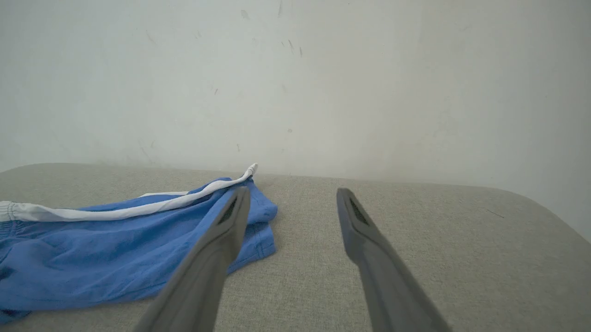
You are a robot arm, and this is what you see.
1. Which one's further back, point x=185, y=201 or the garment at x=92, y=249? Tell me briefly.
Probably point x=185, y=201.
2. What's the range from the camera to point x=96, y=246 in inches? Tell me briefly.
Estimated at 8.4 inches.
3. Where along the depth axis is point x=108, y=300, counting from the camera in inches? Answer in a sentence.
It's about 7.1 inches away.
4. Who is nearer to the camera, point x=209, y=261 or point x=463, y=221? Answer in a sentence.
Point x=209, y=261 is nearer.
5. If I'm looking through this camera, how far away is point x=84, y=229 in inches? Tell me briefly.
Somewhere near 9.4 inches.
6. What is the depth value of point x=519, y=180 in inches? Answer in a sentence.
It's about 17.8 inches away.
